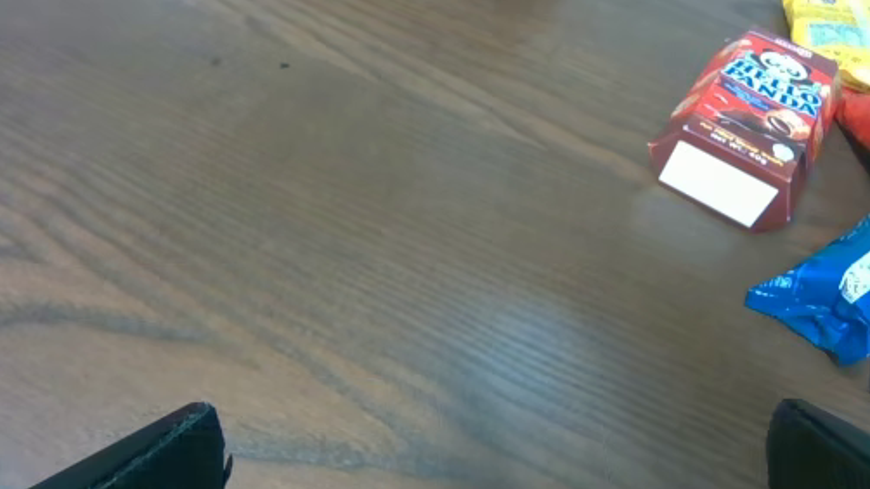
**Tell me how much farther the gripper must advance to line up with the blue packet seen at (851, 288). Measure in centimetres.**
Ignoring sideways offset, the blue packet seen at (851, 288) is ahead of the fingertips along the approach axis by 13.9 centimetres.

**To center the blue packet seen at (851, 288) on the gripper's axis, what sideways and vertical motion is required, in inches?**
The in-plane displacement from the gripper axis to the blue packet seen at (851, 288) amounts to 6.1 inches to the right and 1.9 inches down.

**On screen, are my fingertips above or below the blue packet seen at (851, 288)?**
In the shot, the fingertips are below the blue packet seen at (851, 288).

